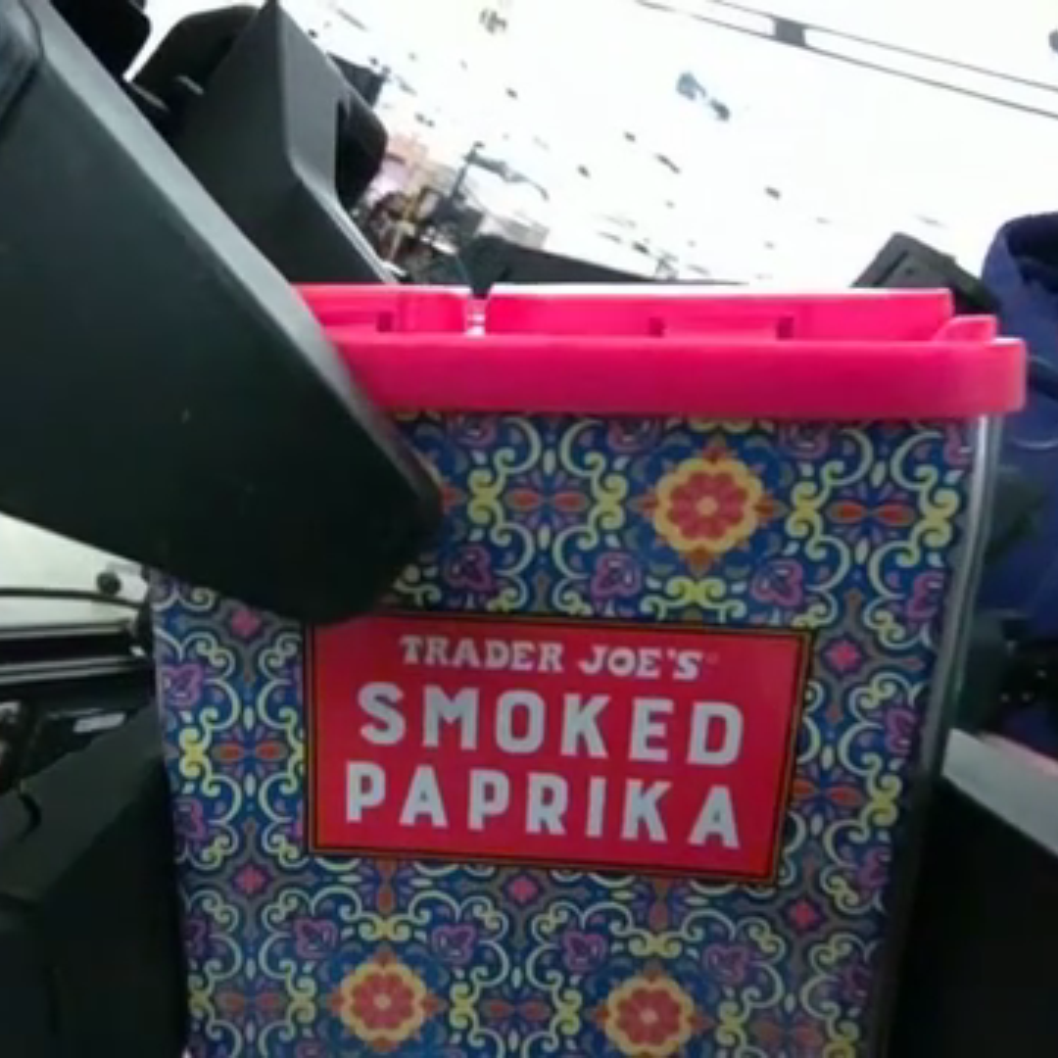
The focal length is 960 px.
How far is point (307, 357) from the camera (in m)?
0.06
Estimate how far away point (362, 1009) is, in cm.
7.9
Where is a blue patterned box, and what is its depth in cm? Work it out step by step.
Position in the image: (548, 839)
Edges: (163, 673), (947, 673)
Size in the image = 947 − 163 = 784 px
True size ≈ 5.8 cm
Distance from the camera = focal length × true size / size in the image = 960 × 5.8 / 784 = 7.1 cm
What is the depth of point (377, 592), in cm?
6.8
